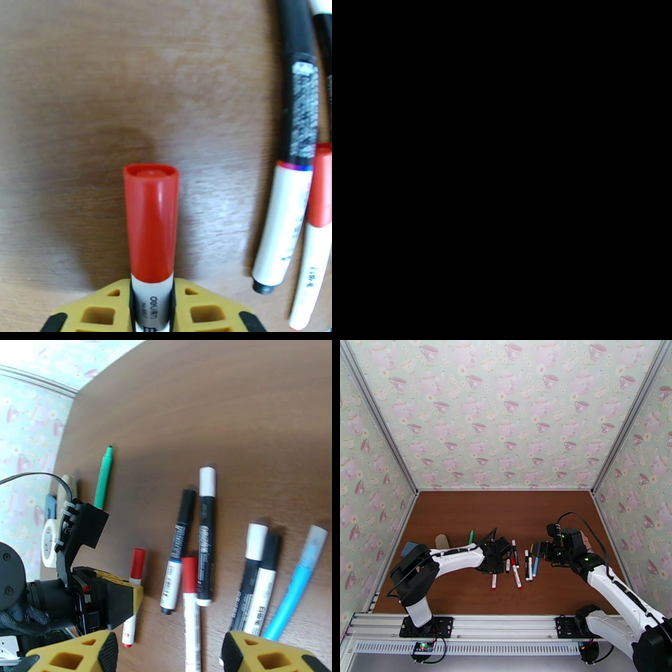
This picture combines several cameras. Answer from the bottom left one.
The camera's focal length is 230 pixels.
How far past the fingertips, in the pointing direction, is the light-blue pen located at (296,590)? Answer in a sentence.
Measured along the approach axis, the fingertips are short of the light-blue pen located at (296,590) by 0.065m.

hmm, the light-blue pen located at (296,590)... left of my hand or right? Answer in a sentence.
Relative to the gripper, the light-blue pen located at (296,590) is on the right.

